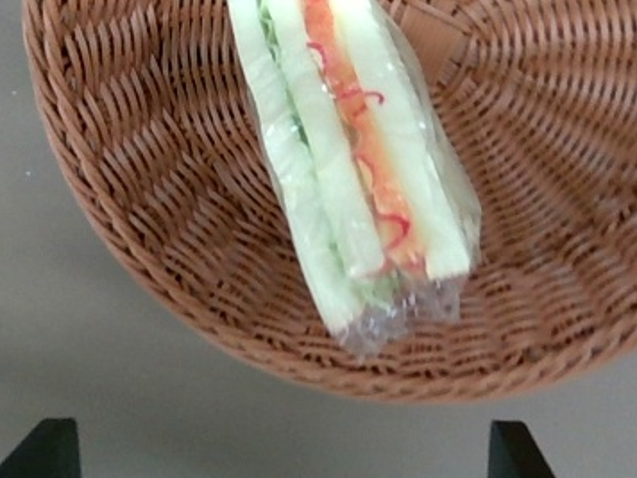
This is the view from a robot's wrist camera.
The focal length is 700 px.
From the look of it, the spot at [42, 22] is 9.8 inches from the camera.
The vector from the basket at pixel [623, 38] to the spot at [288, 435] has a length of 10.3 inches.
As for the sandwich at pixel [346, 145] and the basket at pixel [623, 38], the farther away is the basket.
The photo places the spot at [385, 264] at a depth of 7.9 inches.
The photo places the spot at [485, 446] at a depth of 14.9 inches.
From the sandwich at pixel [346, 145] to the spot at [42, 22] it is 4.9 inches.
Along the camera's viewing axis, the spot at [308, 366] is 11.9 inches out.
